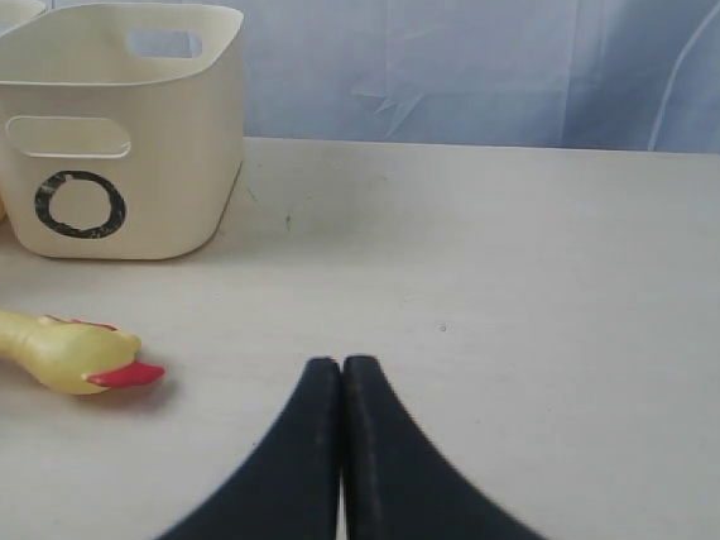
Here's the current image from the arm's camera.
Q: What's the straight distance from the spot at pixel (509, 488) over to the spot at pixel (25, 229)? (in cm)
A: around 38.4 centimetres
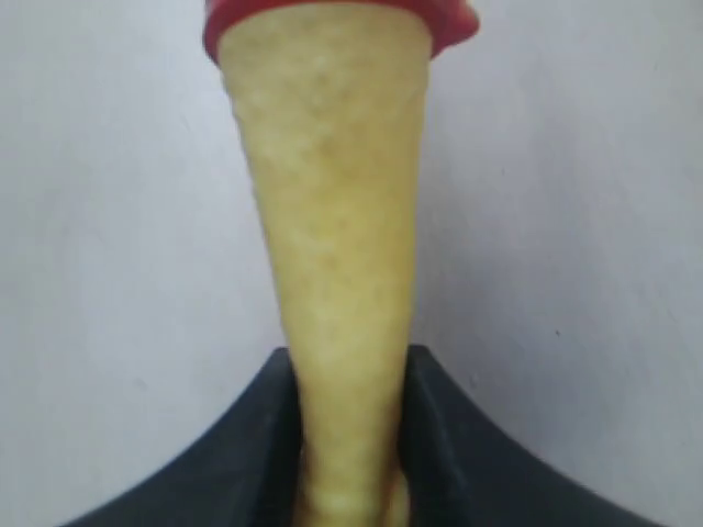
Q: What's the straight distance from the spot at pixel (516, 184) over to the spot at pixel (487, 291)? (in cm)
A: around 4.9 centimetres
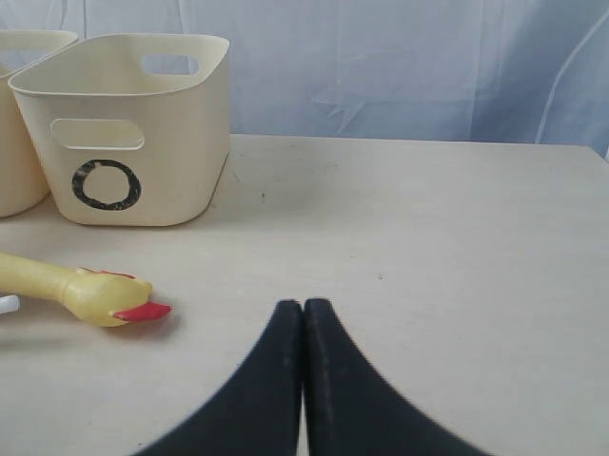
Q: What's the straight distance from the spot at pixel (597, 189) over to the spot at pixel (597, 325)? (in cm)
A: around 24.9 centimetres
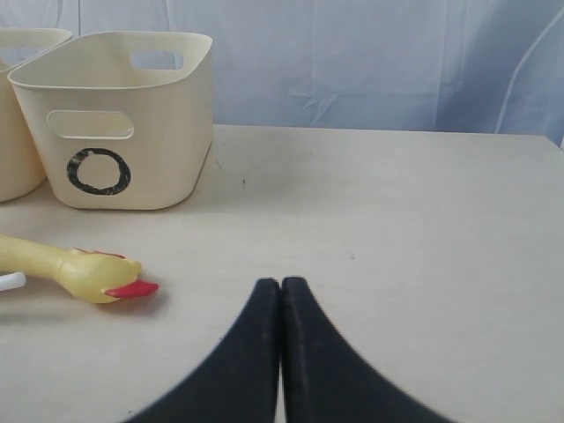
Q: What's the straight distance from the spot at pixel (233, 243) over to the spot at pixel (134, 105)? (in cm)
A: around 16.3 centimetres
